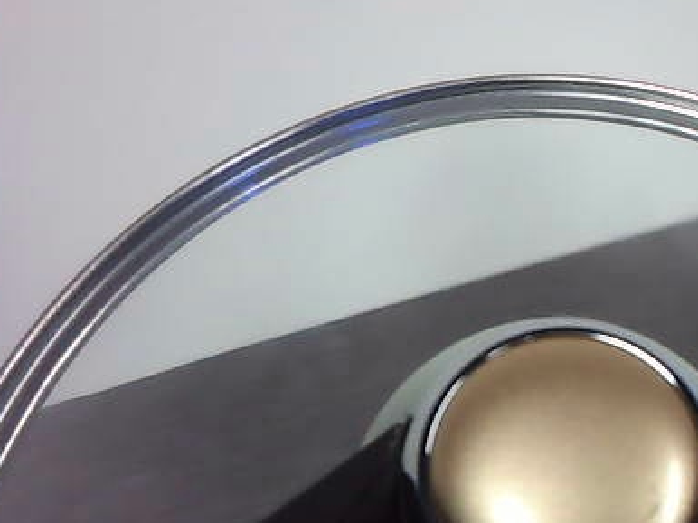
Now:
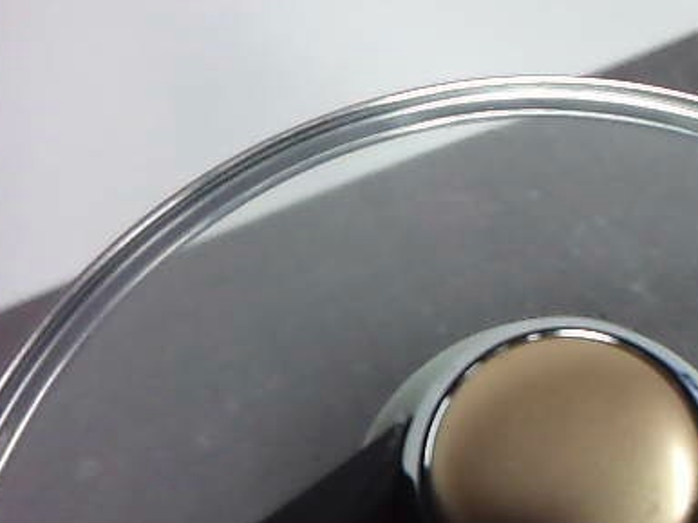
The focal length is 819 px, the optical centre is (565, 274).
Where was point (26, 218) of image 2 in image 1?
[404, 242]
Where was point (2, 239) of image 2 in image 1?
[385, 257]
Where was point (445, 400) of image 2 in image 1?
moved
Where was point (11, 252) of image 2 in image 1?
[388, 267]
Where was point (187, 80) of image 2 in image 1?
[537, 146]
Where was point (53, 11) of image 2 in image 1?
hidden
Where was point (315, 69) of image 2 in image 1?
[636, 144]
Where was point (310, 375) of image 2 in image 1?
hidden
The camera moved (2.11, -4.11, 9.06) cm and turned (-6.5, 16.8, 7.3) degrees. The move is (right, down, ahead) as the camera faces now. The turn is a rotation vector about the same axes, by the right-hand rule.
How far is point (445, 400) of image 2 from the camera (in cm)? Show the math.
Same point in image 1: it moved, so can't triangulate
Depth by eye ≈ 11.0 cm
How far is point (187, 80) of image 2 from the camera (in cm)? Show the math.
Same point in image 1: (537, 146)
Lens distortion: small
With the camera's turn undone = (537, 146) rotated by (6.5, -16.8, -7.3) degrees = (259, 59)
Disparity in x = 259 − 187 = 72 px
Pixels from centre = 259 − 565 = -306 px
Depth = (focal length × move right − pixels from centre × move ahead) ÷ disparity = (819 × 2.11 − (-306) × 9.06) ÷ 72 = (1728.09 − (-2772.36)) ÷ 72 = 4500.45 ÷ 72 = 62.5 cm
